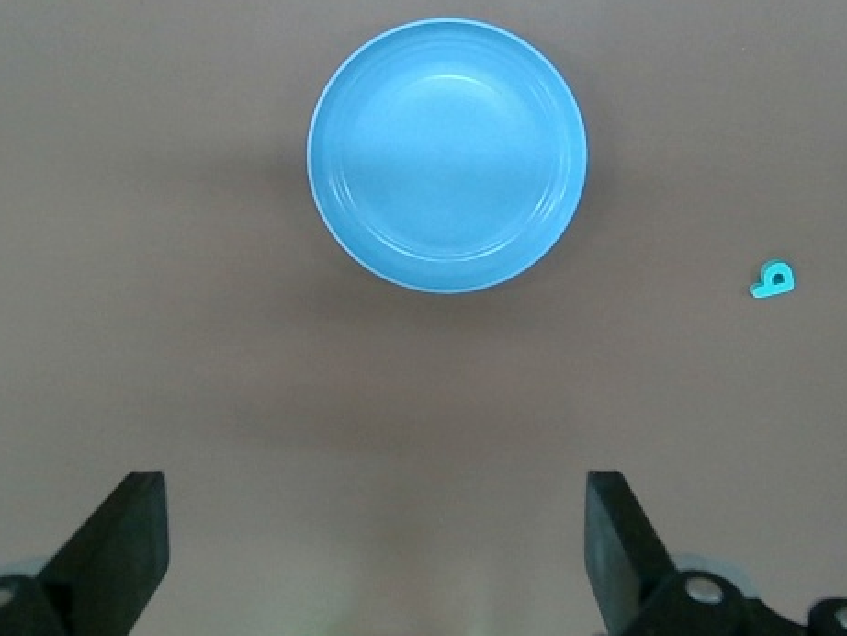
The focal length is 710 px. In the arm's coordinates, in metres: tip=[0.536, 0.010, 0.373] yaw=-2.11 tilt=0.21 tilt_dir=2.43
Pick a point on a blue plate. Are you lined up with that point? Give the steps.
Blue plate: pixel (447, 153)
Going straight down, the gripper lands at: (425, 153)
Offset right in the picture ≈ 0.015 m
Offset up in the picture ≈ 0.000 m
Picture right, in the arm's axes = (cos(yaw), sin(yaw)) = (cos(-2.11), sin(-2.11)) = (-0.513, -0.858)
Picture up, in the arm's axes = (-sin(yaw), cos(yaw)) = (0.858, -0.513)
Move = offset right · picture right + offset up · picture up = 0.015 · (-0.513, -0.858) + 0.000 · (0.858, -0.513) = (-0.008, -0.013) m
Target = tip + move = (0.536, 0.010) + (-0.008, -0.013) = (0.528, -0.003) m
Distance to move = √((-0.008)² + (-0.013)²) = 0.015 m
Lined up (within 0.02 m)? 0.015 < 0.02, so yes
